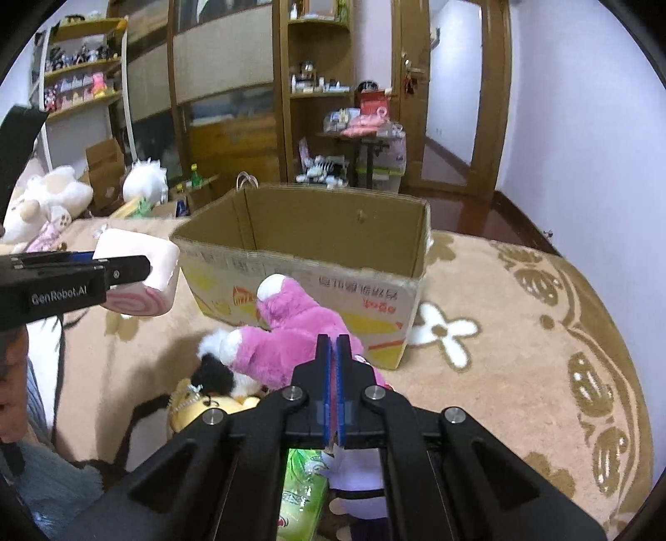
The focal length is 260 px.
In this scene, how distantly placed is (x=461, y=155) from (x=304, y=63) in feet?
4.379

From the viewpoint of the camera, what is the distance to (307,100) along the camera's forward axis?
47.56 inches

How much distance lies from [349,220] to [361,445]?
271mm

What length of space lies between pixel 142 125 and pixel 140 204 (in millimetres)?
1070

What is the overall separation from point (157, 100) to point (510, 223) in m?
2.554

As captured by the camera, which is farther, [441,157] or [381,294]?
[441,157]

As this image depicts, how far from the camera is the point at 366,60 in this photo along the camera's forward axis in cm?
127.5

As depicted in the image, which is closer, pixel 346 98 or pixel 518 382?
pixel 518 382

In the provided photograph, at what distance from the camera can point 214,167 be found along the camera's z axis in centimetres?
140.0

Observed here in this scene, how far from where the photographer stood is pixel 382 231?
11.80 inches

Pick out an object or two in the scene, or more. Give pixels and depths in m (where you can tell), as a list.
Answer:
- green packet [302, 491]: 0.124 m
- pink plush bear [287, 333]

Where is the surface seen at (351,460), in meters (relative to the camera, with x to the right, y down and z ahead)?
(0.013, 0.117, 0.132)

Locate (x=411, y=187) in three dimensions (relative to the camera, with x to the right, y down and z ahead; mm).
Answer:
(628, -698, 1874)

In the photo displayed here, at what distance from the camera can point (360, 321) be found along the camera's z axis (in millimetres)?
197

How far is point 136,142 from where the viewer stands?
1.261 m

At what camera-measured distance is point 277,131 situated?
1177 mm

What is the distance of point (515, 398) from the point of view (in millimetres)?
182

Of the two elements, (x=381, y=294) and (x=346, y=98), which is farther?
(x=346, y=98)
